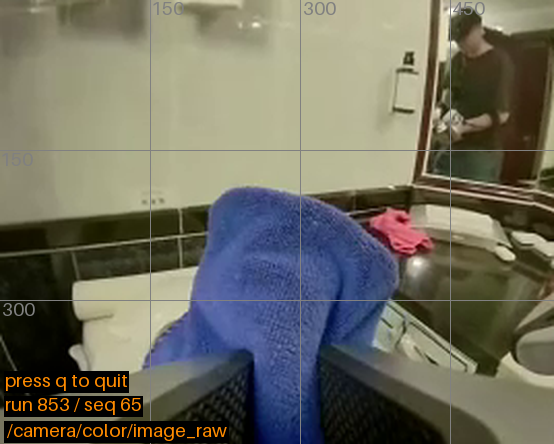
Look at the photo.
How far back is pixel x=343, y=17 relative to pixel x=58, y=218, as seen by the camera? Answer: roughly 89 mm
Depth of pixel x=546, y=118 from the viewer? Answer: roughly 724 mm
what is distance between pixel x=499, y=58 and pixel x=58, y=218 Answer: roughly 1212 mm
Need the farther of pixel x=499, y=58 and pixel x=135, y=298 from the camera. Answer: pixel x=499, y=58
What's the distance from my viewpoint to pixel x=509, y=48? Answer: roughly 711 mm
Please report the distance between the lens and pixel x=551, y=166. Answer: roughly 759 mm
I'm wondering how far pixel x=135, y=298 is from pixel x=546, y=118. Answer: roughly 1143 mm
